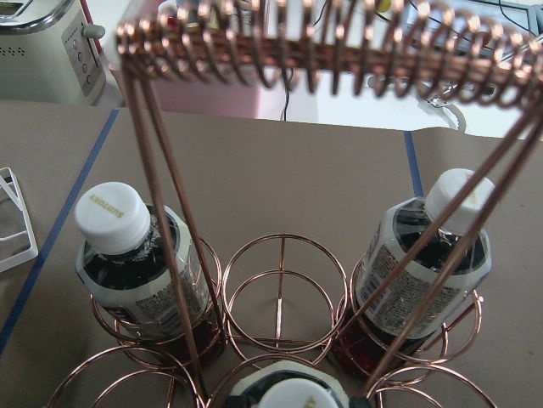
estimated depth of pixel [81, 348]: 35 cm.
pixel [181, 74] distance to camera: 8 cm.
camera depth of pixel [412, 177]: 49 cm.
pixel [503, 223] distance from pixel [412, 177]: 11 cm.
